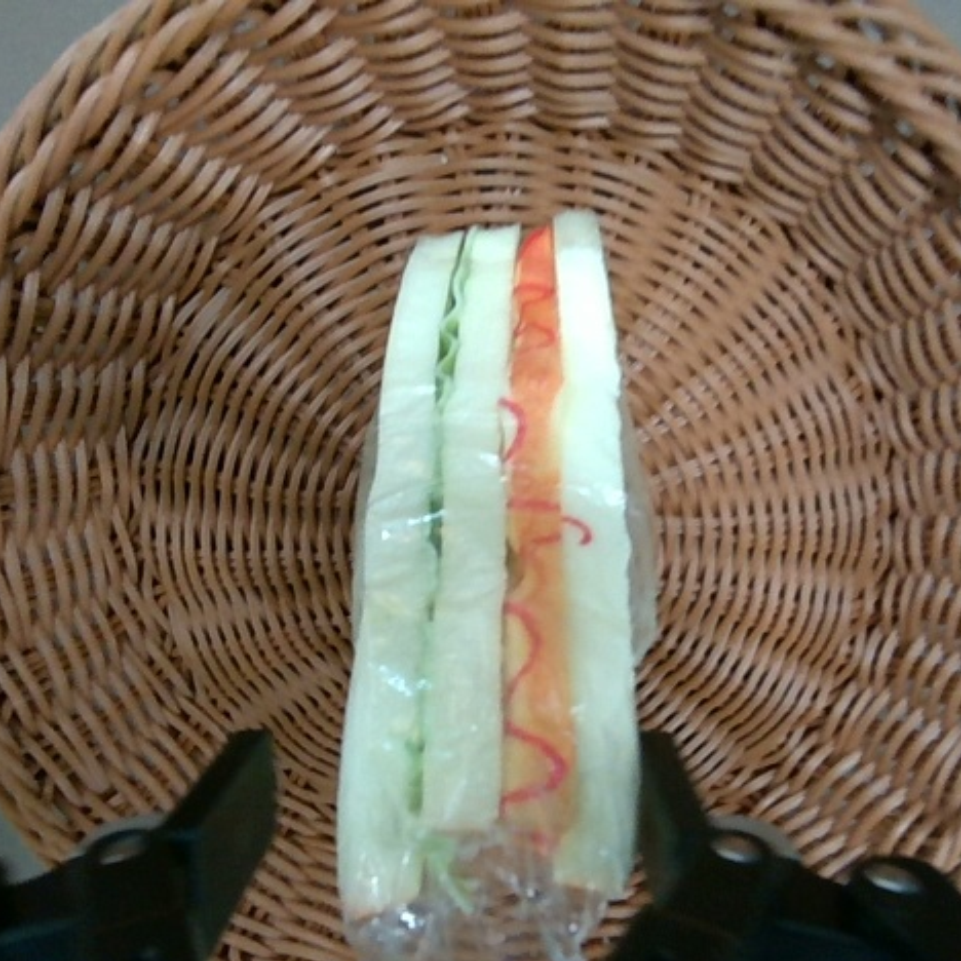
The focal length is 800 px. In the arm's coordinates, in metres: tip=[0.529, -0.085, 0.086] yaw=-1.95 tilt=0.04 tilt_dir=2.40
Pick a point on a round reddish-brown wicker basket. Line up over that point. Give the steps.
Round reddish-brown wicker basket: at (875, 354)
Spot straight below the gripper: (460, 758)
Offset right in the image ≈ 0.110 m
Offset up in the image ≈ 0.080 m
Image right, in the arm's axes = (cos(yaw), sin(yaw)) = (cos(-1.95), sin(-1.95)) = (-0.370, -0.929)
Image up, in the arm's axes = (-sin(yaw), cos(yaw)) = (0.929, -0.370)
Move = offset right × image right + offset up × image up = 0.110 × (-0.370, -0.929) + 0.080 × (0.929, -0.370) = (0.034, -0.132) m
Goal = tip + move = (0.529, -0.085) + (0.034, -0.132) = (0.563, -0.217) m
Length of the move = √(0.034² + (-0.132)²) = 0.136 m
Lined up to begin with (within 0.02 m)? 0.136 ≥ 0.02, so no
